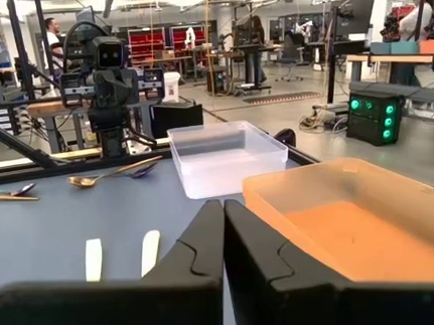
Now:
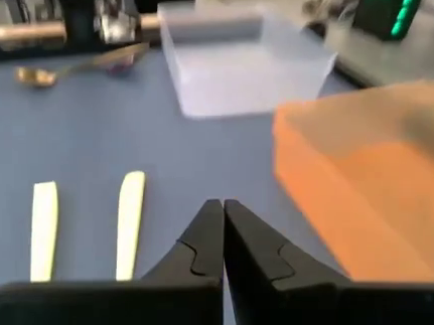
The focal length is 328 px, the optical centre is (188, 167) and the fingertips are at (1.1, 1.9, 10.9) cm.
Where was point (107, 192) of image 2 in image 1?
[134, 245]
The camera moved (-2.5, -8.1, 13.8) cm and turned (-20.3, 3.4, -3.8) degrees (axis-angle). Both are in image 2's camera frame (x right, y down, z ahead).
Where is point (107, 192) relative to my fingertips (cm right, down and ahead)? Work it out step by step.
In image 1: (134, 245)
Lens distortion: small
With the camera's turn undone = (134, 245) rotated by (20.3, -3.4, 3.8) degrees = (114, 123)
Parallax in y = 123 - 192 = -69 px
Pixels from centre = 123 - 167 = -44 px
Depth = (focal length * move down - pixels from centre * move ahead) / parallax = (328 * (-8.1) - (-44) * 13.8) / (-69) = (-2656.8 - (-607.2)) / (-69) = -2049.6 / (-69) = 29.7 cm
Right of the camera = (x - centre x) * depth / focal length = (107 - 188) * 29.7 / 328 = -7.3 cm
Down from the camera = (y - centre y) * depth / focal length = (192 - 167) * 29.7 / 328 = 2.3 cm
From the fingertips = (right, down, depth) - fingertips = (-7.3, 2.3, 29.7) - (1.1, 1.9, 10.9) = (-8.4, 0.4, 18.8) cm
Between the fingers? no
